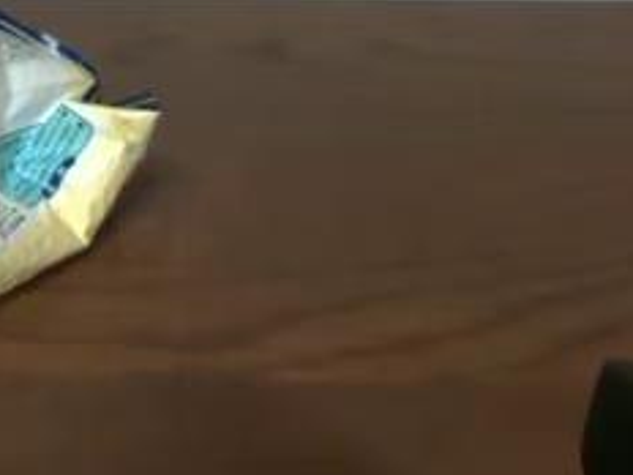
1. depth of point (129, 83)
~482 mm.
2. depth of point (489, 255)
~399 mm.
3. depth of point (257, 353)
~334 mm.
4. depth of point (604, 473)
~105 mm.
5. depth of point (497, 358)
~350 mm.
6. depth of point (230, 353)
~332 mm.
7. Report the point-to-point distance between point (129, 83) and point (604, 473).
~415 mm.
